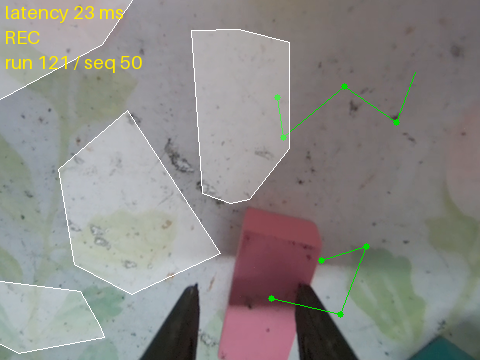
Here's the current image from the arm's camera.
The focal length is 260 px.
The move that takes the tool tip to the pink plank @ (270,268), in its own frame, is 1.0 cm right, 1.1 cm up and 0.4 cm forward.
